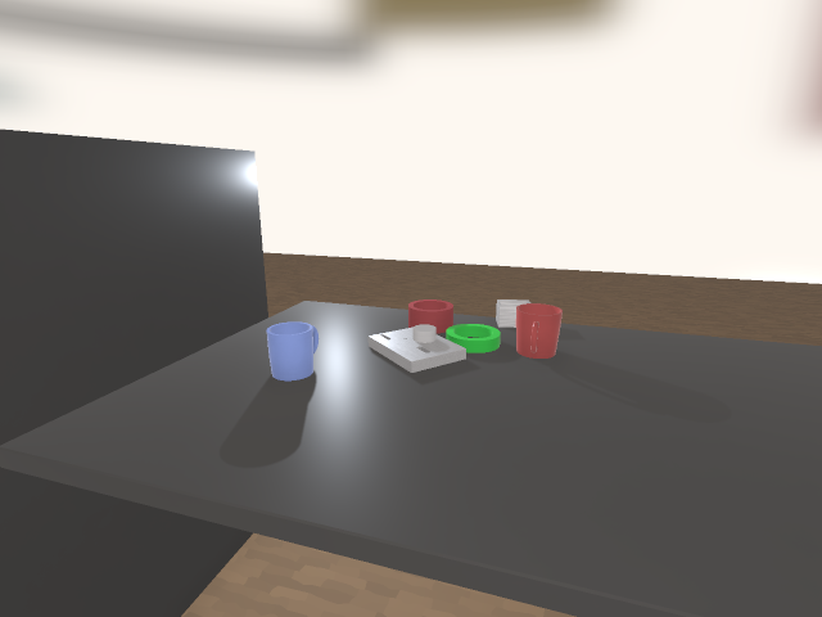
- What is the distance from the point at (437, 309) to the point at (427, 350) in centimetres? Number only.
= 23.2
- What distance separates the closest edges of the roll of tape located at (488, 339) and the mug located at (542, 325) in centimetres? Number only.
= 3.1
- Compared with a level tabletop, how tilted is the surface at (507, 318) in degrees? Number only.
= 90
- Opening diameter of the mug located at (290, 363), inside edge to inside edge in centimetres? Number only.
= 6.3
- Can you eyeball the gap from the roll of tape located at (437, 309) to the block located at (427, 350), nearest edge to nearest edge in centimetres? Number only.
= 1.7
